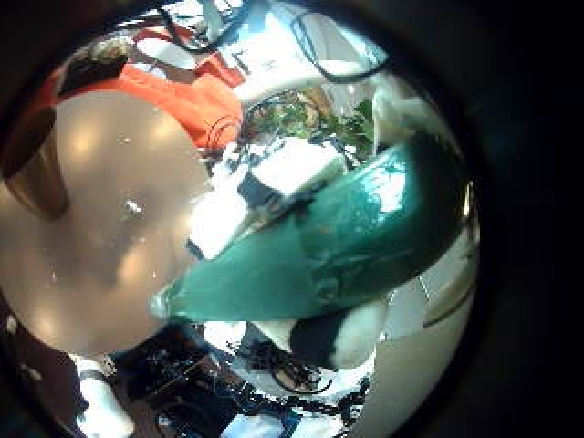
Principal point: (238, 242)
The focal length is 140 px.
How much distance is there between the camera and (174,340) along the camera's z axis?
1.501ft

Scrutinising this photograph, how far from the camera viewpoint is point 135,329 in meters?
0.306

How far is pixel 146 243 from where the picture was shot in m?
0.376

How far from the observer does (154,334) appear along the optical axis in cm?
38.8

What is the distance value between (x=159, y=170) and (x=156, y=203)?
0.125 m

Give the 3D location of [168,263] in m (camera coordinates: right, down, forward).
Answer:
(-0.234, 0.071, 0.435)

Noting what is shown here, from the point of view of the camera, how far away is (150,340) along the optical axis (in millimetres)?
378

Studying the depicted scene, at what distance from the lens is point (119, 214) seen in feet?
1.002

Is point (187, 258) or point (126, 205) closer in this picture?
point (126, 205)

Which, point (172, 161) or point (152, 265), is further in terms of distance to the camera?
point (172, 161)

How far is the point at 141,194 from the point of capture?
35.9 cm

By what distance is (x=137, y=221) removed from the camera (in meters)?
0.352

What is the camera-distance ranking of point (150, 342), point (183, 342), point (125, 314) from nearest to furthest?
point (125, 314)
point (150, 342)
point (183, 342)

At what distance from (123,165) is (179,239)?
31.9 centimetres

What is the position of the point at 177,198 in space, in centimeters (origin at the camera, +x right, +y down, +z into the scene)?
(-22.2, -16.9, 47.4)

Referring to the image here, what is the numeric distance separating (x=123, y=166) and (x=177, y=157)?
0.745 feet

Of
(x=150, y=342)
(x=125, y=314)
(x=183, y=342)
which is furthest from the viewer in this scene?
(x=183, y=342)

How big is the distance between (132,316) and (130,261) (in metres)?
0.165

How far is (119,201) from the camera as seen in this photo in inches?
11.93

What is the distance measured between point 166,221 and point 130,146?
291 millimetres

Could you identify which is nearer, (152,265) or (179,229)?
(152,265)

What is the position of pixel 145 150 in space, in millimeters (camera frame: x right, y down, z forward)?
(-314, -316, 351)

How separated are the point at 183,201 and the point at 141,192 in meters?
0.164
